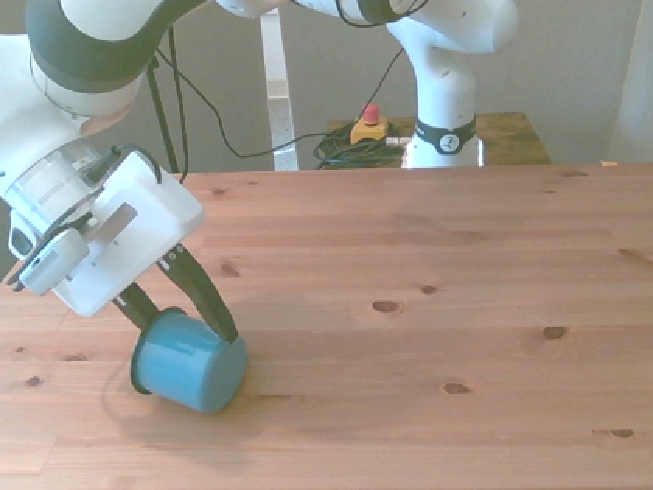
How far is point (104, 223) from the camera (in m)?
0.517
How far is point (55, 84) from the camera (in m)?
0.501
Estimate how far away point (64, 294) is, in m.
0.583
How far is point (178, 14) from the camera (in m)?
0.522
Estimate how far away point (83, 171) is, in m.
0.510
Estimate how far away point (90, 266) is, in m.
0.549
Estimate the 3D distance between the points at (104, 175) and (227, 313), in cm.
16.0
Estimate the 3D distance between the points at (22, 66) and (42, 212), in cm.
13.5
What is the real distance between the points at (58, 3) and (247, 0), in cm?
23.7
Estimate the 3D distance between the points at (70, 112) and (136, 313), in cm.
19.3
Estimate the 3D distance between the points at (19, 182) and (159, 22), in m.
0.174
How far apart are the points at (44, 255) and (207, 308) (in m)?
0.161
